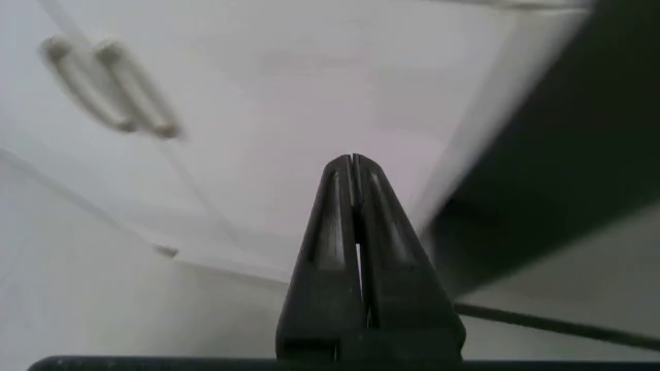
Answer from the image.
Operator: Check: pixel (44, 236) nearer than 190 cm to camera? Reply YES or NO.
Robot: YES
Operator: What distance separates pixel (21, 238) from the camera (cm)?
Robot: 92.3 cm
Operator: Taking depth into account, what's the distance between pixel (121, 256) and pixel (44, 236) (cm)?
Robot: 24.3 cm
